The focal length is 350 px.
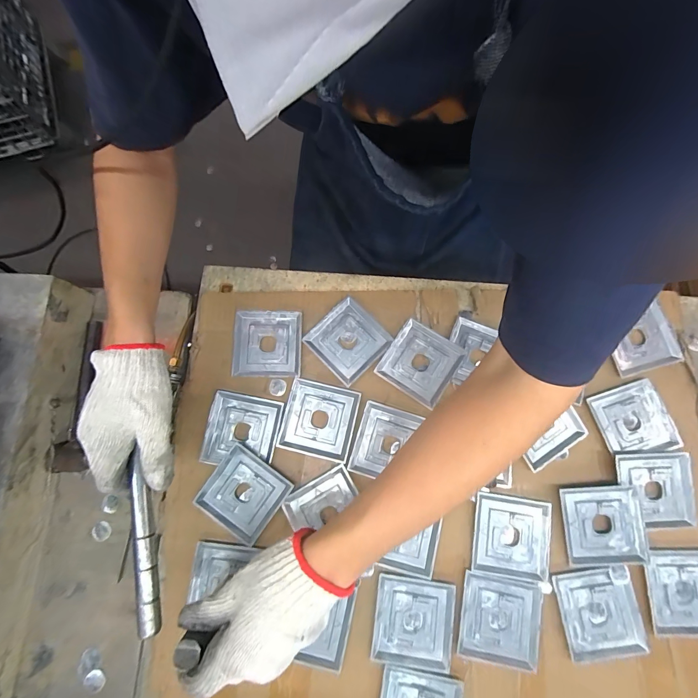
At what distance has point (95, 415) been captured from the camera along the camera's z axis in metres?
0.312

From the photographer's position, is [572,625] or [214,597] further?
[572,625]

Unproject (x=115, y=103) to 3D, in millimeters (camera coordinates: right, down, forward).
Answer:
(-202, -213, 294)

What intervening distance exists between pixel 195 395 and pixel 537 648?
1.657 feet

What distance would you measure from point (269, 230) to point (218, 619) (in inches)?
50.58

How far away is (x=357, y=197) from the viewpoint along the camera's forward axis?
0.515 m

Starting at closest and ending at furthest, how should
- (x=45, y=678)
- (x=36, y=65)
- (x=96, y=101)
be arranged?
(x=96, y=101) < (x=45, y=678) < (x=36, y=65)

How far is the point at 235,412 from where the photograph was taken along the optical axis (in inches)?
17.65

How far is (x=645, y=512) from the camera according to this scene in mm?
433

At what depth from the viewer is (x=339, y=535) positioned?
0.287m

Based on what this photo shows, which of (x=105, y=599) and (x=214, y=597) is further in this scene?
(x=105, y=599)

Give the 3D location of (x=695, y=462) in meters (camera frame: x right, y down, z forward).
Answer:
(0.439, 0.142, 0.447)

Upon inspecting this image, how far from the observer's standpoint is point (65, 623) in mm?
422

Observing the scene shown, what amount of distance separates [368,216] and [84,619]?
25.01 inches

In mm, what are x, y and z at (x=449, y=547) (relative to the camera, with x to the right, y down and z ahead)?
(121, 239, 428)

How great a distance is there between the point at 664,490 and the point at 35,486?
0.758 m

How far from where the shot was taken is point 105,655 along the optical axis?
0.412 meters

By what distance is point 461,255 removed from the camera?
1.676ft

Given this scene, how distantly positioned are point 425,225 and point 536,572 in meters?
0.472

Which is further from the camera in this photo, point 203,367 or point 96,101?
point 203,367

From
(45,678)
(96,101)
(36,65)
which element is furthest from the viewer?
(36,65)

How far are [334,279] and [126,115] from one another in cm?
27.9

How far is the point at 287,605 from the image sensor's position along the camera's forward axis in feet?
0.958
